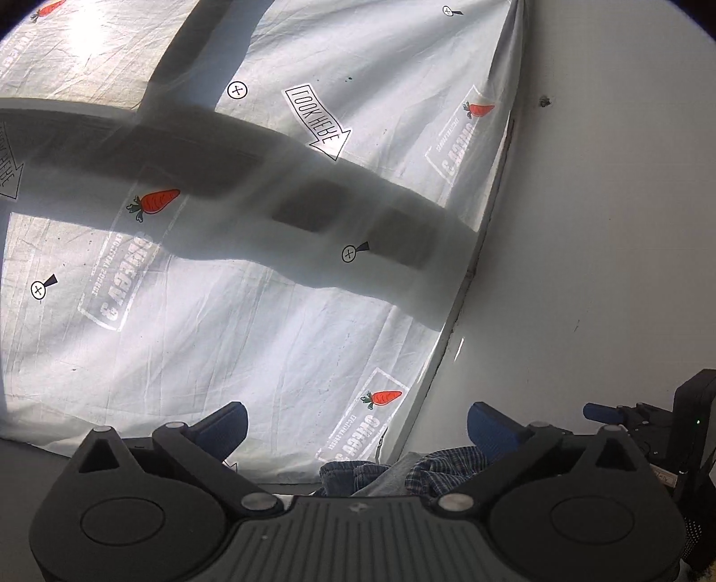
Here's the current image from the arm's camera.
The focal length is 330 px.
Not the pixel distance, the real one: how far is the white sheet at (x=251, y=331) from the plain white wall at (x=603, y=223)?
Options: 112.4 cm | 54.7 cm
54.7 cm
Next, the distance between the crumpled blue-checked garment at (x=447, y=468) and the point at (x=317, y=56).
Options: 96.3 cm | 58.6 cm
58.6 cm
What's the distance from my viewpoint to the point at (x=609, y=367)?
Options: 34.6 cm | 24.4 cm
34.6 cm
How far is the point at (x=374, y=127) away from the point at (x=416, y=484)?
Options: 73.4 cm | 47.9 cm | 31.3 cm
47.9 cm
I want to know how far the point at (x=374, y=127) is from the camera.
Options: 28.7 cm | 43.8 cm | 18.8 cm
43.8 cm
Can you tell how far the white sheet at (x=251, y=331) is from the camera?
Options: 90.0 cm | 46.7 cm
46.7 cm
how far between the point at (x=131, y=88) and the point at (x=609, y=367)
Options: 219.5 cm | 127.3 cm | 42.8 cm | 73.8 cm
73.8 cm
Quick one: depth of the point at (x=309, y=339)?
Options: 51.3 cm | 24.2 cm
51.3 cm
